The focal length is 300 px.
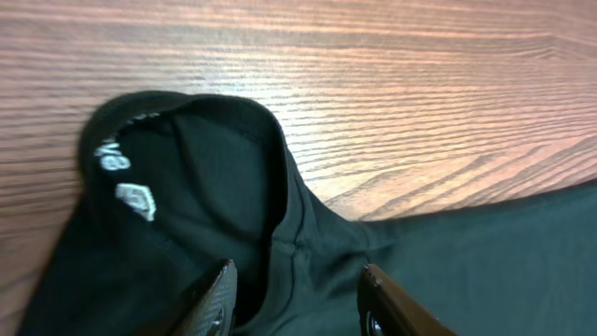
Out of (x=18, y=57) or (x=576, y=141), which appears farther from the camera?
(x=576, y=141)

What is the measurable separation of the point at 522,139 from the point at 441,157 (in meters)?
0.10

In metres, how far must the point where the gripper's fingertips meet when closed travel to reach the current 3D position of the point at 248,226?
0.07

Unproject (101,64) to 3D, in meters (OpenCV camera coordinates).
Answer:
(-0.092, -0.048, 0.139)

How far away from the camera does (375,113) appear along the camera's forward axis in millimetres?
199

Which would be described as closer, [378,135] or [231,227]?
[231,227]

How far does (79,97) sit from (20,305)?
0.09m

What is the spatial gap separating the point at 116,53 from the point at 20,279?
10.5 cm

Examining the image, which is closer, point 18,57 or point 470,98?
point 18,57

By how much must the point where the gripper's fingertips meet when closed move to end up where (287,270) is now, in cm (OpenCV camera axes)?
(-0.5, 2.2, 7.2)

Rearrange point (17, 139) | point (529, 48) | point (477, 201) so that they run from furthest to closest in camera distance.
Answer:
point (529, 48), point (477, 201), point (17, 139)

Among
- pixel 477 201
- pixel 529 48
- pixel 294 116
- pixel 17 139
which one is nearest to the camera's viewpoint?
pixel 17 139

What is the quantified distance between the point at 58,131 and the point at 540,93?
360 millimetres

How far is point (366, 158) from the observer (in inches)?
7.65

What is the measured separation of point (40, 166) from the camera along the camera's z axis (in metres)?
0.13

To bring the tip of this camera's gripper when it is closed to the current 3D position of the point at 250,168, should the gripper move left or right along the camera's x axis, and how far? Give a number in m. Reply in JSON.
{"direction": "left", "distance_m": 0.025}

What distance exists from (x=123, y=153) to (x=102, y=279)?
0.06m

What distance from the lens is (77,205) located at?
0.434 ft

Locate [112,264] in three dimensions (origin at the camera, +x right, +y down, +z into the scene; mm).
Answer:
(-83, 43, 134)

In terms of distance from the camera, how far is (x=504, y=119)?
0.826ft

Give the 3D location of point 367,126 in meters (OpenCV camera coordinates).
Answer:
(0.044, -0.027, 0.196)

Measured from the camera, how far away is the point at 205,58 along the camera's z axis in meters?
0.16

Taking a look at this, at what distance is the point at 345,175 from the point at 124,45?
5.36 inches

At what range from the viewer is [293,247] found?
16.9 centimetres

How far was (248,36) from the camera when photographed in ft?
0.55

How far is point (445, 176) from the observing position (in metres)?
0.22

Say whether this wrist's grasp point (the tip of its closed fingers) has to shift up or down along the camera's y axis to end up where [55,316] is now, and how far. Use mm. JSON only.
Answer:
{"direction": "down", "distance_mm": 28}
